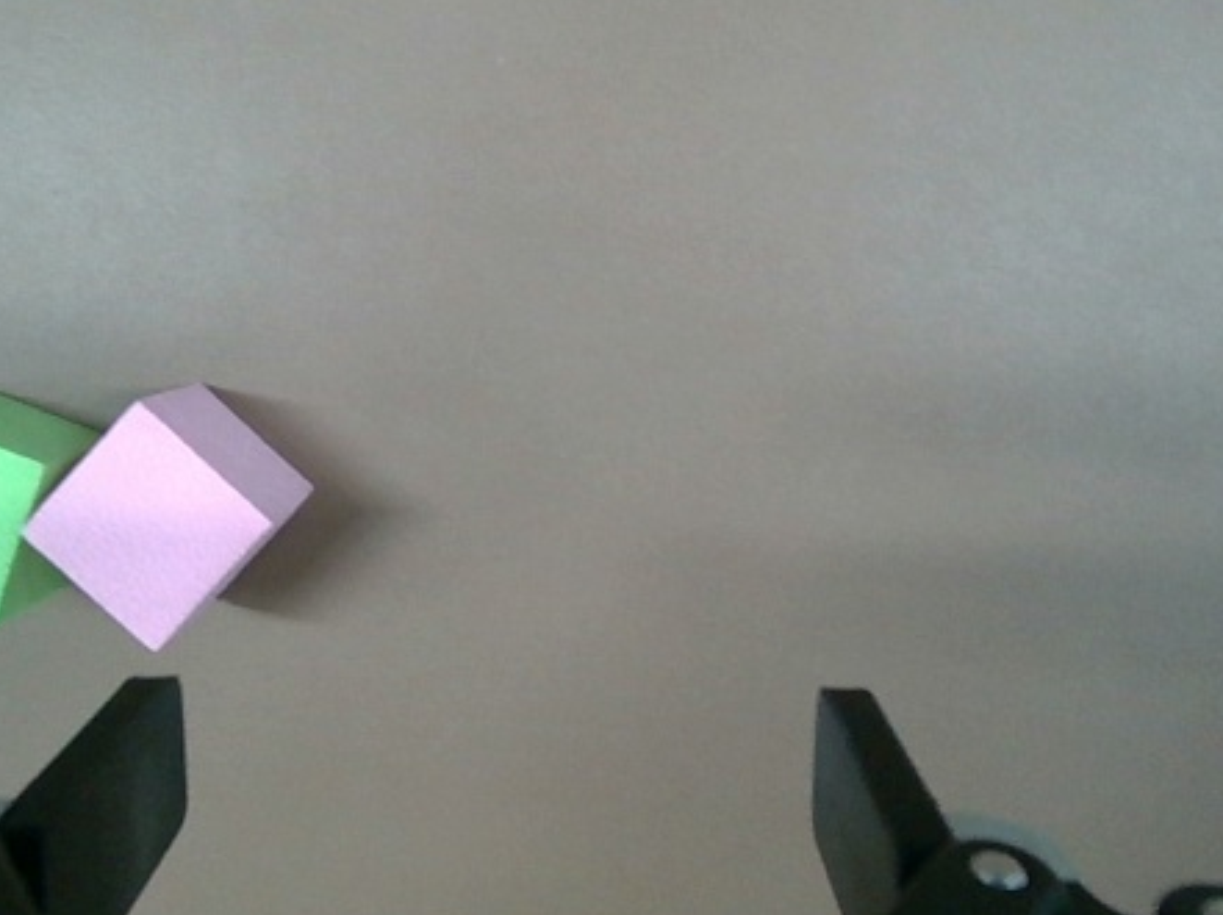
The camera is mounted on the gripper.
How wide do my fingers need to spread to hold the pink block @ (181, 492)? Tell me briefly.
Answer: About 7.6 centimeters across.
